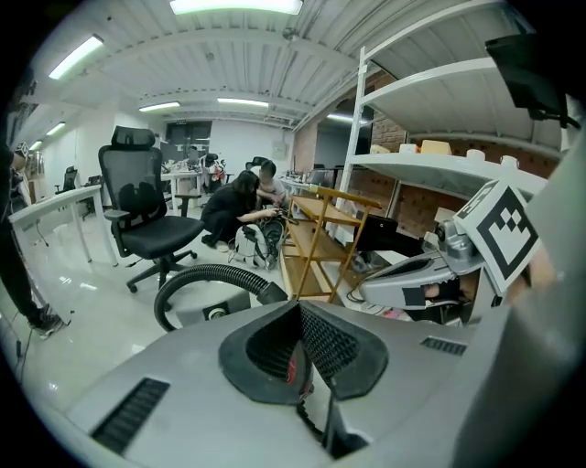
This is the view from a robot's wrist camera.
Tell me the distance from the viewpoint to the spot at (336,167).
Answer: 1.396 meters
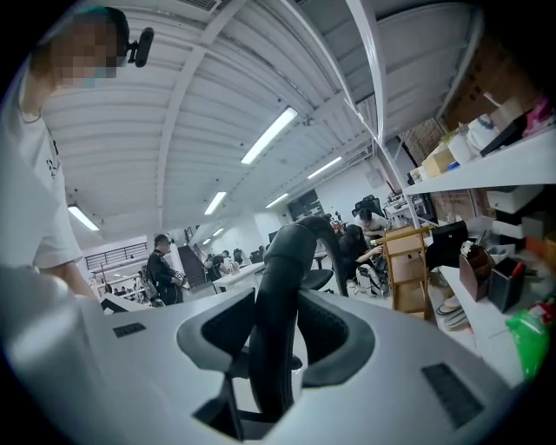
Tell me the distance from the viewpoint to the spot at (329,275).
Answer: 1.403 meters
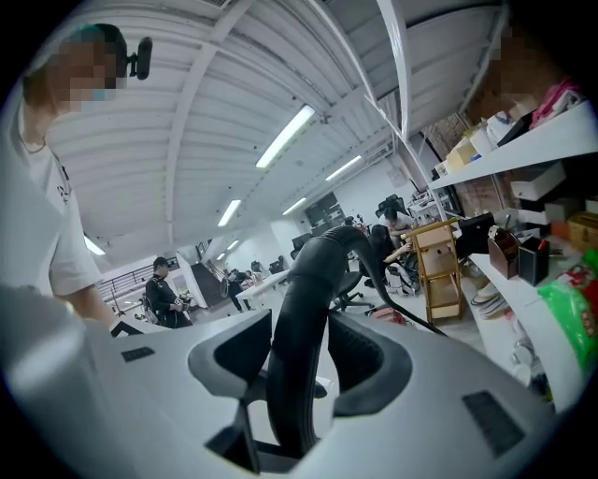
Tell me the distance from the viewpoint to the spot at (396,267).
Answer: 1.316 meters
